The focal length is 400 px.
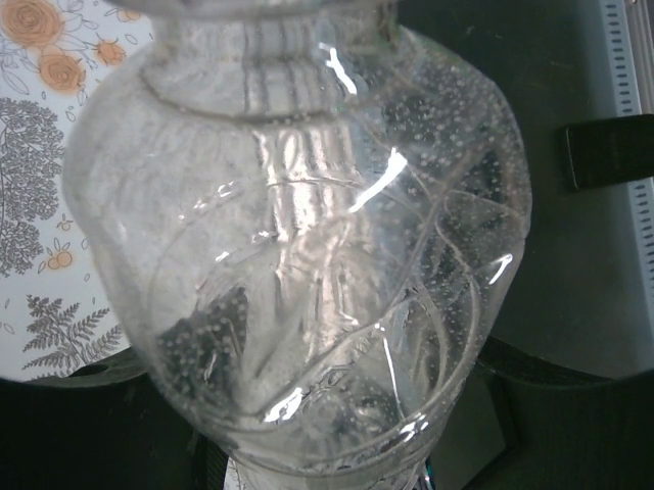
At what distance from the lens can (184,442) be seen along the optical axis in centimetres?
8.7

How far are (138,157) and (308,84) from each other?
150 mm

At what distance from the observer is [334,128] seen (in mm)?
326

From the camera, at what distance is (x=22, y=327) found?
0.29m

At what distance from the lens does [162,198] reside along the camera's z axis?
1.029 ft

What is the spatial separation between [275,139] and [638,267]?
49.6cm

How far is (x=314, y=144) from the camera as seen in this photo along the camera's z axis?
321 mm

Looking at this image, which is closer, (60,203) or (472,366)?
(472,366)

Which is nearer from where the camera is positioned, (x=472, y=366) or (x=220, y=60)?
(x=472, y=366)

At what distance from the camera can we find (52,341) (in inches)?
11.59

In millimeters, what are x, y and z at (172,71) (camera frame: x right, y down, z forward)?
(-125, -144, 328)

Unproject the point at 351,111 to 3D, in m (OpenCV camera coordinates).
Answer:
(0.023, -0.111, 0.330)

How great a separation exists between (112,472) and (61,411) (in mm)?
18

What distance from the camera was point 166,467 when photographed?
0.08 meters

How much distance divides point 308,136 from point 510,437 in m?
0.29

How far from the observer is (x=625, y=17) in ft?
1.67

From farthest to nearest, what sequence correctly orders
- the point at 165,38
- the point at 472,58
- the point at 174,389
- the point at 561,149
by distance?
the point at 561,149 → the point at 472,58 → the point at 165,38 → the point at 174,389

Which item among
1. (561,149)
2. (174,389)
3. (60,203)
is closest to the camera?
(174,389)

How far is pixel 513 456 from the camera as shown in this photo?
67 millimetres

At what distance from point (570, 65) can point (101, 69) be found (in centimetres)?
50.3

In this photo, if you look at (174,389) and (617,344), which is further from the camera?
(617,344)

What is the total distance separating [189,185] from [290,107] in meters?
0.10

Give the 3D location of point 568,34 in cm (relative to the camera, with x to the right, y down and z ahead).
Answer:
(29.4, -25.3, 47.4)
